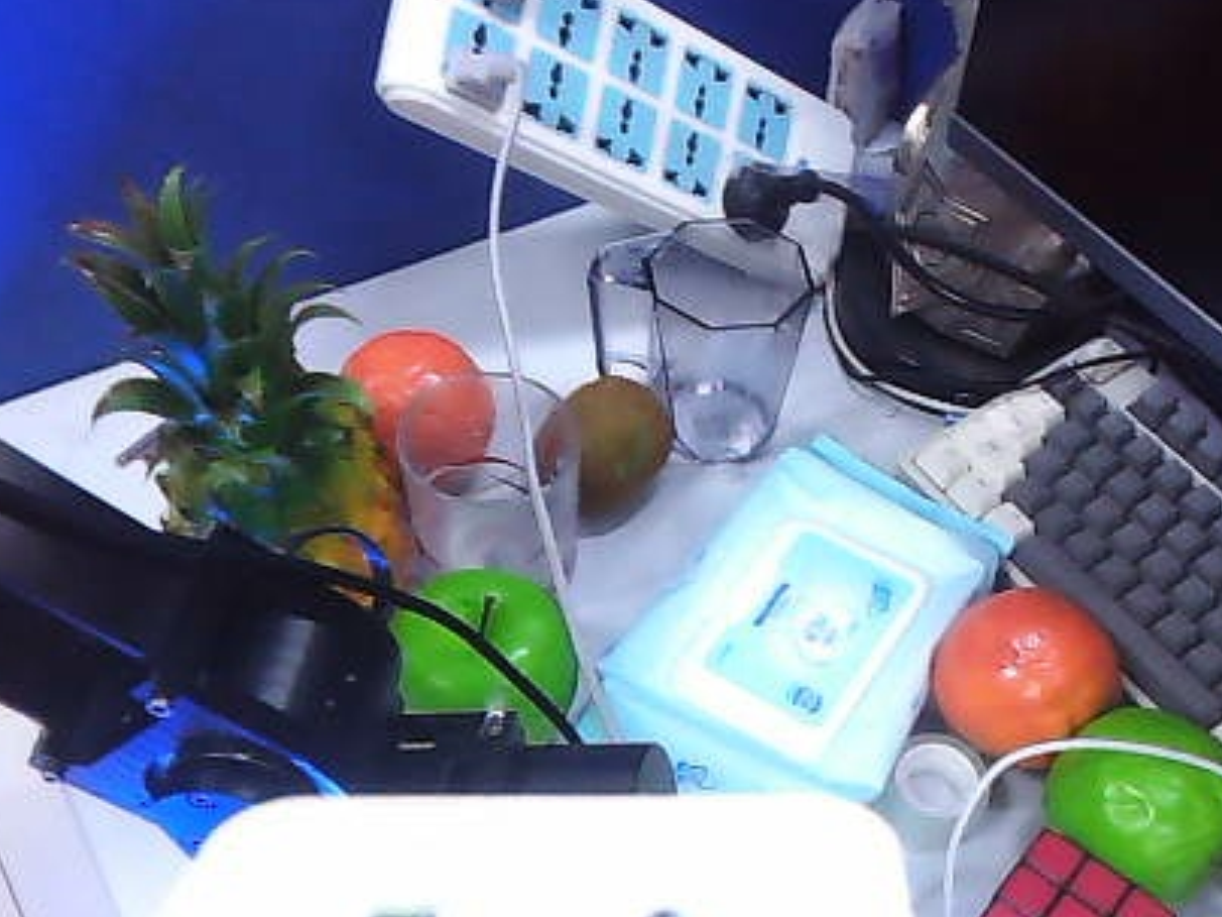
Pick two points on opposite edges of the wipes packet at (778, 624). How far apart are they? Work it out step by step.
Actual size ≈ 12.2 cm
Opposite edges: (686, 573), (922, 703)
Size in the image = √((922 − 686)² + (703 − 573)²) = 269 px
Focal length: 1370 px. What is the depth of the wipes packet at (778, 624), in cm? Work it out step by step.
Depth = focal length × actual size ÷ size in the image = 1370 × 12.2 ÷ 269 = 62.1 cm
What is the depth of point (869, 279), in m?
0.76
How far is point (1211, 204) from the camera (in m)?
0.50
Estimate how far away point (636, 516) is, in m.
0.70
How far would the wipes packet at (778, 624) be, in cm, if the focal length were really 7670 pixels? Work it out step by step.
Depth = focal length × actual size ÷ size in the image = 7670 × 12.2 ÷ 269 = 347.9 cm
